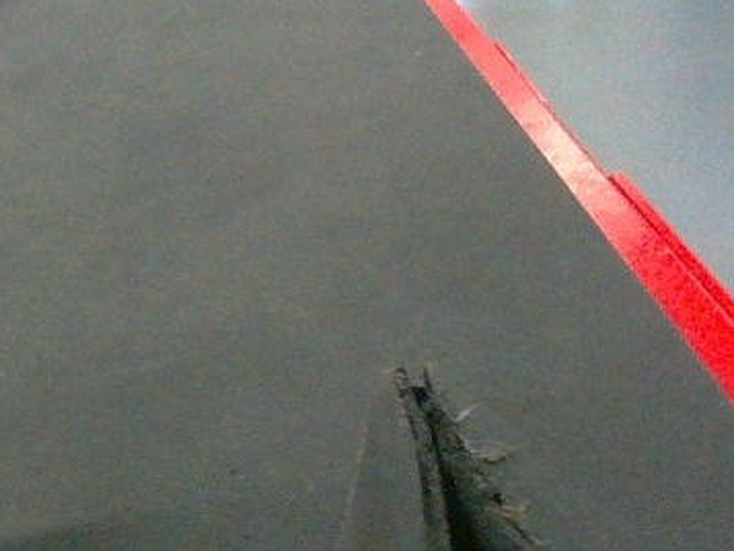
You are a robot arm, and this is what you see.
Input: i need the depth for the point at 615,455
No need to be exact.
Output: 0.36 m.
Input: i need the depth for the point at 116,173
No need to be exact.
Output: 0.65 m.
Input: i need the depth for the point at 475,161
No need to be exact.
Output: 0.61 m.
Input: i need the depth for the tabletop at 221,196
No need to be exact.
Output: 0.60 m.
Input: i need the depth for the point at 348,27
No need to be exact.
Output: 0.87 m.
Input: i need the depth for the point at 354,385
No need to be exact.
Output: 0.41 m.
